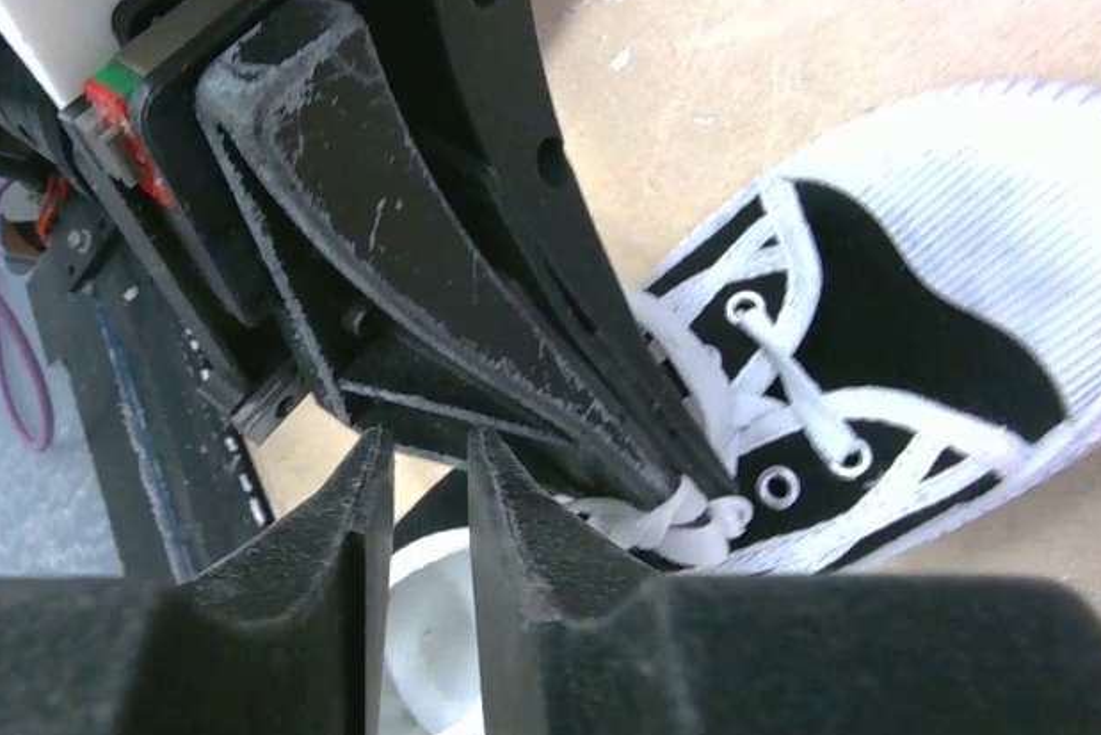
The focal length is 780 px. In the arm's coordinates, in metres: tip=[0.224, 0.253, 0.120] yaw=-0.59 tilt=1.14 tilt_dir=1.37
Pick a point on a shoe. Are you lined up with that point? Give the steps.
Shoe: at (908, 317)
Where the gripper would land if lowered straight down: (660, 438)
Gap right in the picture ~ 0.072 m
Gap up in the picture ~ 0.025 m
Picture right, in the arm's axes = (cos(yaw), sin(yaw)) = (cos(-0.59), sin(-0.59)) = (0.831, -0.556)
Picture up, in the arm's axes = (-sin(yaw), cos(yaw)) = (0.556, 0.831)
Move = gap right * picture right + gap up * picture up = 0.072 * (0.831, -0.556) + 0.025 * (0.556, 0.831) = (0.074, -0.019) m
Target = tip + move = (0.224, 0.253) + (0.074, -0.019) = (0.298, 0.234) m
Distance to move = sqrt(0.074**2 + (-0.019)**2) = 0.076 m
Lined up (within 0.02 m)? 0.076 >= 0.02, so no
